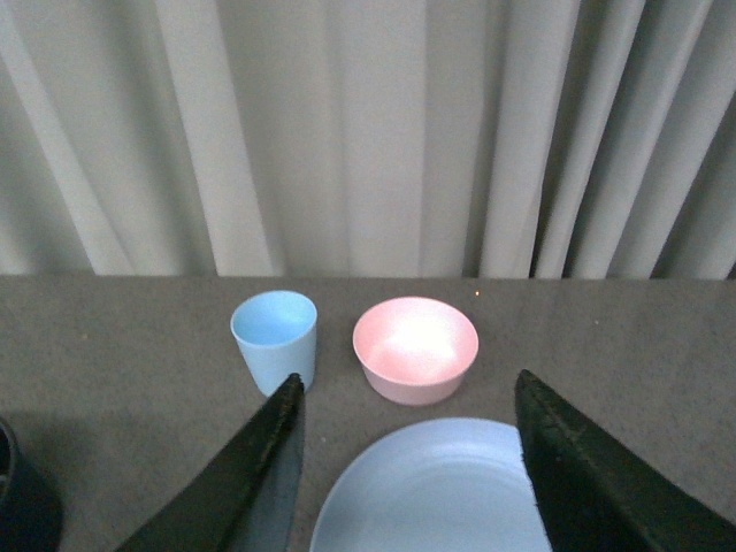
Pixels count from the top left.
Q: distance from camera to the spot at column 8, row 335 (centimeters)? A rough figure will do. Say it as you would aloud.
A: fifty-three centimetres
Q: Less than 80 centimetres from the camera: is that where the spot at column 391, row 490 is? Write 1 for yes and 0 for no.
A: 1
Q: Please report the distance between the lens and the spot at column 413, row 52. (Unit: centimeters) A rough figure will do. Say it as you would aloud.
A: forty-two centimetres
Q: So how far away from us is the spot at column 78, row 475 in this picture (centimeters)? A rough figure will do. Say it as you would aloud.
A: thirty-eight centimetres
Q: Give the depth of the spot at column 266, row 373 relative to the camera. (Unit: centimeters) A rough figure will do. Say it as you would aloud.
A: forty-one centimetres
